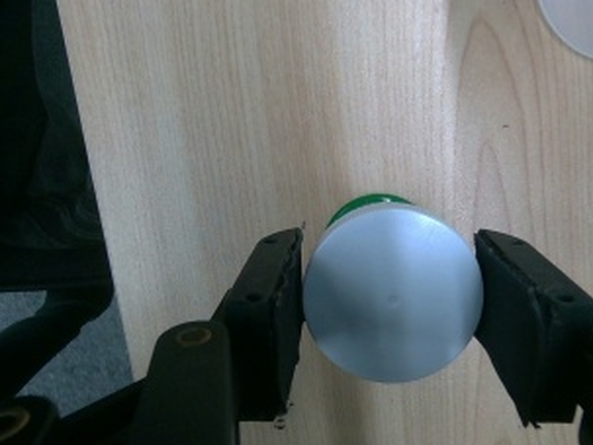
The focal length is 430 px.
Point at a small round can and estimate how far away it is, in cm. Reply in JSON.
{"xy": [392, 302], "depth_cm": 8.6}
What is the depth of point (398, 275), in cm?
8.5
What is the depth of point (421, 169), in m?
0.142
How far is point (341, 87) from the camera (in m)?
0.137
